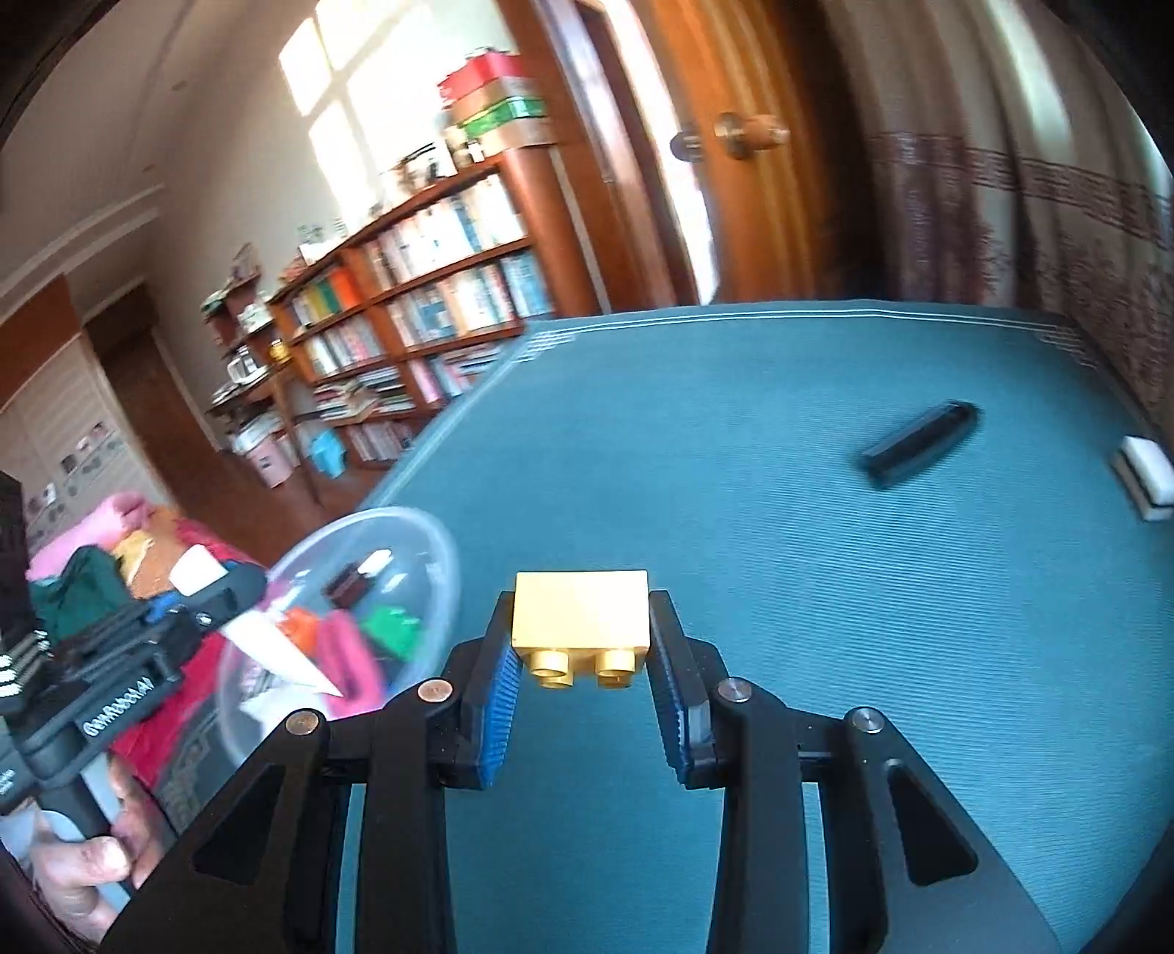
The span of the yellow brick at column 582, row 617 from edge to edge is 3 centimeters.
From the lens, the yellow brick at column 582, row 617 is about 10 centimeters away.
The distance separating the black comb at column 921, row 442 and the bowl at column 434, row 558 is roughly 31 centimeters.
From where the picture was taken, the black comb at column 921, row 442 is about 22 centimeters away.
